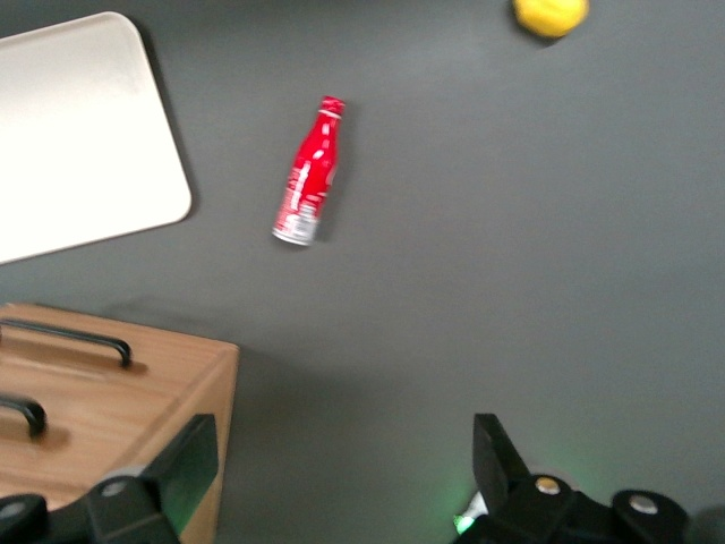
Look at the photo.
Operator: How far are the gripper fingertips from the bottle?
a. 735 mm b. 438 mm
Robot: b
